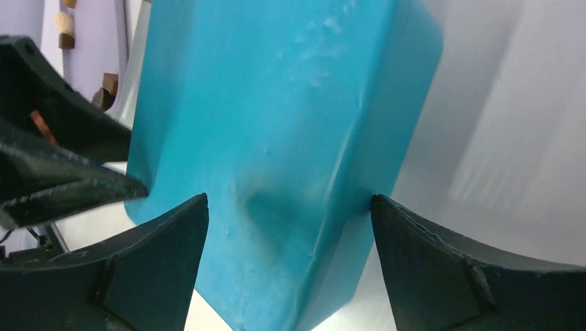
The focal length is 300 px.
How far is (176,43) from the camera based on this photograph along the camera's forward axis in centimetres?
18.8

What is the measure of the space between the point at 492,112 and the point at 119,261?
15.6 centimetres

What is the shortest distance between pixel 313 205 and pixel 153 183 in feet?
0.445

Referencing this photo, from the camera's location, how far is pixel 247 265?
14.7 cm

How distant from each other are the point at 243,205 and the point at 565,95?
0.146 metres

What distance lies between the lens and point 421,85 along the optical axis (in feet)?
0.468

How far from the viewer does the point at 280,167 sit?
13.3 cm

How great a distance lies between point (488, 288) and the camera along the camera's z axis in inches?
2.34

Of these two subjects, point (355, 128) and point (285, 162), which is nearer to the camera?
point (355, 128)

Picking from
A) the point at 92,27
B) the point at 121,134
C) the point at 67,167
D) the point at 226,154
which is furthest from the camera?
the point at 92,27

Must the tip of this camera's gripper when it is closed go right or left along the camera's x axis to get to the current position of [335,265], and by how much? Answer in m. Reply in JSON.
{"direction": "right", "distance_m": 0.022}

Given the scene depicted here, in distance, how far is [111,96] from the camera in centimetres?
38.4

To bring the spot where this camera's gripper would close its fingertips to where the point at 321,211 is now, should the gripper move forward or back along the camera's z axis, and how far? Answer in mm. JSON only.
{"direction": "back", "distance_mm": 30}

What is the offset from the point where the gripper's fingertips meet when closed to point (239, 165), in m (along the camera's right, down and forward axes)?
(-0.025, -0.017, 0.001)

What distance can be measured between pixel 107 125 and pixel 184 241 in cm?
16.7

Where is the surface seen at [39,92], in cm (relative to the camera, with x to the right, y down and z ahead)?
(-17.9, -5.3, 21.1)

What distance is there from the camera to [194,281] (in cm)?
12.7

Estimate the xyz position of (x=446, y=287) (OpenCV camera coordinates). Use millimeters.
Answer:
(40, 31, 76)

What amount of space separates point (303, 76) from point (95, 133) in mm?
193

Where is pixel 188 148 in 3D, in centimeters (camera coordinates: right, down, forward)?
(-6.2, -1.1, 18.0)

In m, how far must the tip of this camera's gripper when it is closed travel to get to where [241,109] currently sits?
0.051

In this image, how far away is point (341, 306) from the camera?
16.6cm

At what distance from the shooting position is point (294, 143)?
128 millimetres

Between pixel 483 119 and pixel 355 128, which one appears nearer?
pixel 355 128

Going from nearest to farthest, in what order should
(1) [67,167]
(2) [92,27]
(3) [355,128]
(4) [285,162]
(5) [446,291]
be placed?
(5) [446,291]
(3) [355,128]
(4) [285,162]
(1) [67,167]
(2) [92,27]

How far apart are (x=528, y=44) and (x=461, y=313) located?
0.122 metres
